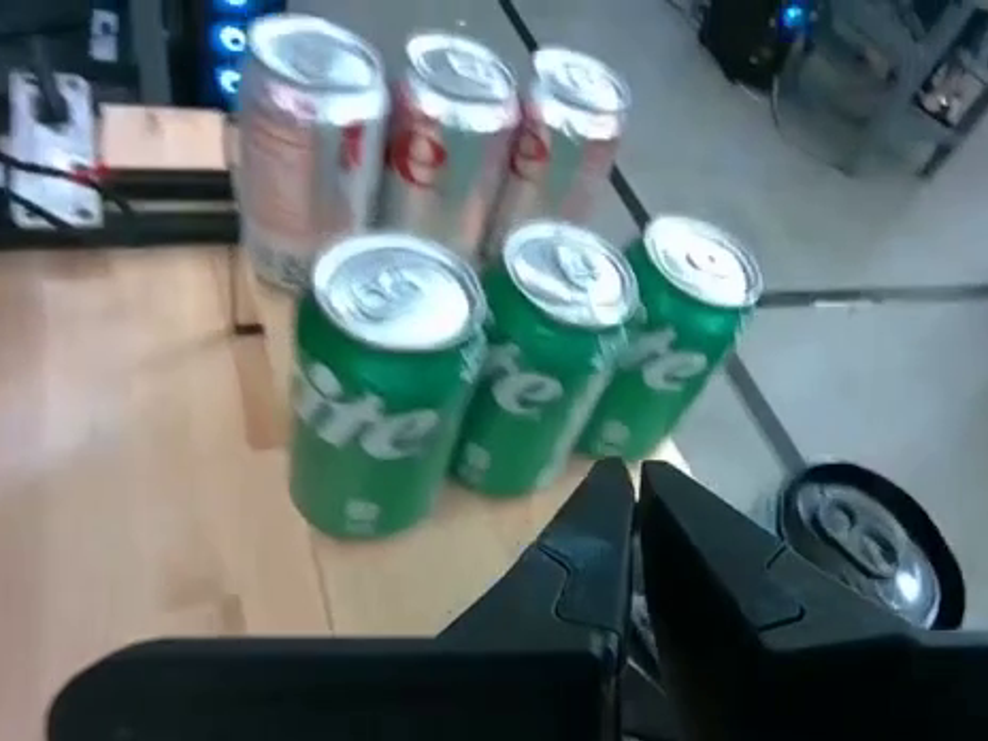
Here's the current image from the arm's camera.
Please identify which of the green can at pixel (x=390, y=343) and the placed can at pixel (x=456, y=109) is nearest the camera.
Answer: I'd say the green can.
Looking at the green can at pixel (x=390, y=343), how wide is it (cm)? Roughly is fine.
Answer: 6 centimeters or so.
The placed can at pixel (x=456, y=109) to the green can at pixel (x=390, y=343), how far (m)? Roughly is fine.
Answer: approx 0.16 meters
